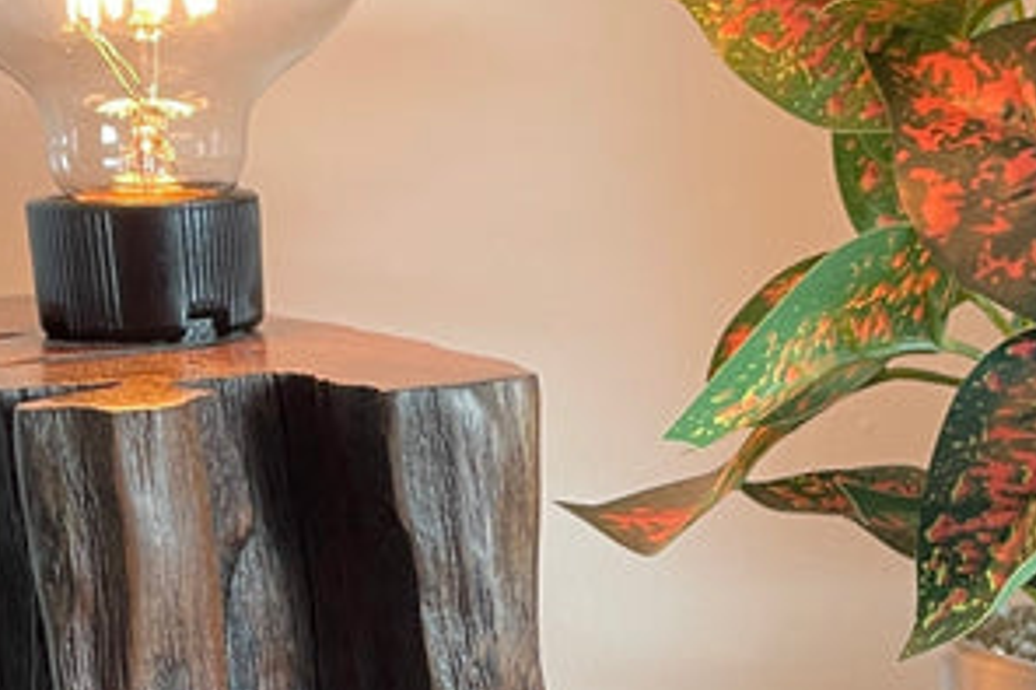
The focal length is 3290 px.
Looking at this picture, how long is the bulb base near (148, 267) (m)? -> Approx. 0.041 metres.
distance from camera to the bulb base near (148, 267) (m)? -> Approx. 0.589 metres.
